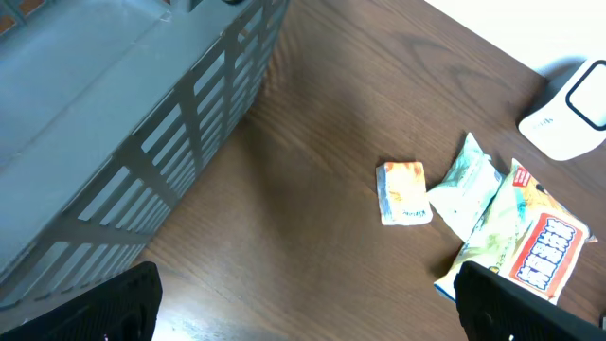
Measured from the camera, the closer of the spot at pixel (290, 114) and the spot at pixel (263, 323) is the spot at pixel (263, 323).
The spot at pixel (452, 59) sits 477mm from the camera.
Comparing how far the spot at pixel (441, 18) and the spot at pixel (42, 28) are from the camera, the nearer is the spot at pixel (42, 28).
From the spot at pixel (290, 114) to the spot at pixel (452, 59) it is 282mm.
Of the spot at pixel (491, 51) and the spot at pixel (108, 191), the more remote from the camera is the spot at pixel (491, 51).
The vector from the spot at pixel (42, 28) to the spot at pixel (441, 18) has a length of 541mm.
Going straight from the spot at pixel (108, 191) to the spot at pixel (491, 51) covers 579mm.
